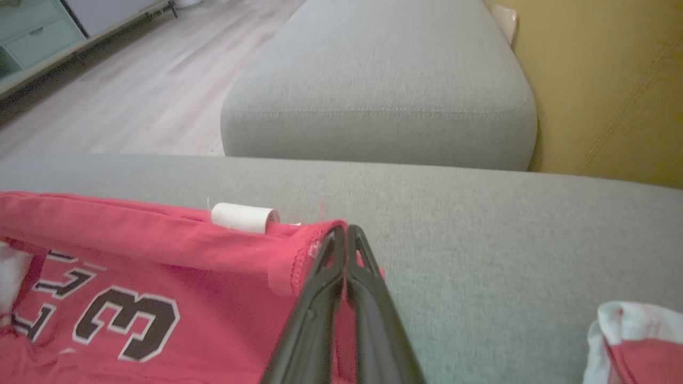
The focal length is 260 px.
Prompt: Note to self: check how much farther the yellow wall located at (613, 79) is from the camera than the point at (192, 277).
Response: 10.0cm

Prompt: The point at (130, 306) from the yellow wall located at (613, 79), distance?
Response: 52.7cm

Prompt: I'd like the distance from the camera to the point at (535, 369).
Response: 14.1cm

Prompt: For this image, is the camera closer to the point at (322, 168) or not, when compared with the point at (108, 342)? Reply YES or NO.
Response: NO

